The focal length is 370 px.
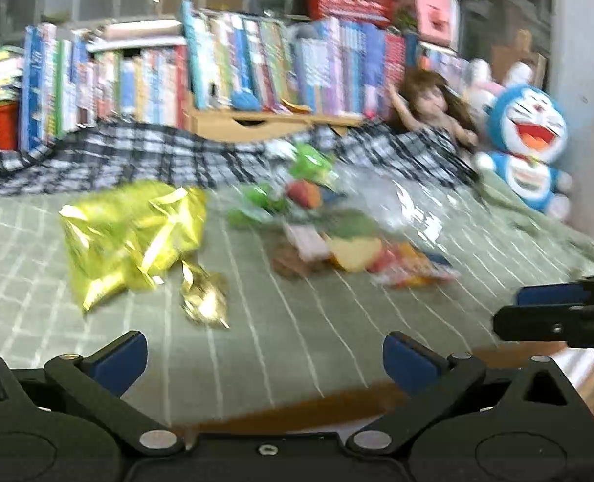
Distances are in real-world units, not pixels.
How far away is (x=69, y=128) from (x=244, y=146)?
1.211ft

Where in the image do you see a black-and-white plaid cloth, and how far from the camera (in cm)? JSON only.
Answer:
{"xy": [152, 153], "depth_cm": 65.8}

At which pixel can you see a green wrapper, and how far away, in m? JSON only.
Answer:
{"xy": [309, 164], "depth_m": 0.424}

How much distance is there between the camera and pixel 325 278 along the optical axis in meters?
0.315

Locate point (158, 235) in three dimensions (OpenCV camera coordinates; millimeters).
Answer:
(-110, -5, 278)

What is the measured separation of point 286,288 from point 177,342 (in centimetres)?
10.4

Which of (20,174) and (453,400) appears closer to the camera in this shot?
(453,400)

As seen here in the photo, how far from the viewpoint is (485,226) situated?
47.8 cm

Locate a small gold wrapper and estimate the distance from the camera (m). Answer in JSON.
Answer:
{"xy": [204, 300], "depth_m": 0.250}

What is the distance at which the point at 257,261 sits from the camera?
0.331 m

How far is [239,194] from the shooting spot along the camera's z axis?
0.472 m

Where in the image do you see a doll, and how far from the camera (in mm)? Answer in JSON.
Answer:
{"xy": [431, 104], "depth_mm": 685}

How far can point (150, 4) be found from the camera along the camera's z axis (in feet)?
2.544

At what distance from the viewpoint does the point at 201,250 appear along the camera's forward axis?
1.111 ft

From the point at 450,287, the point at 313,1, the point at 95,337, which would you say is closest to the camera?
the point at 95,337

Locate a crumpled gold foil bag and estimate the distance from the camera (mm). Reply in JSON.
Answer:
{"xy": [128, 236], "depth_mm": 261}

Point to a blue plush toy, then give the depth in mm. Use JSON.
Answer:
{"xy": [524, 143], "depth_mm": 551}

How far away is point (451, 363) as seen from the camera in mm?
95

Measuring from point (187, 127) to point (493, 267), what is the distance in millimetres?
601

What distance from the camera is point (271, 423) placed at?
0.607 feet

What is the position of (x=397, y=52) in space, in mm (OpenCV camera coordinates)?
(246, -445, 765)

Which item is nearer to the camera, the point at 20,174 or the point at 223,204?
the point at 223,204

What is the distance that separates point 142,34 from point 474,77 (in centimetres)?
75.3
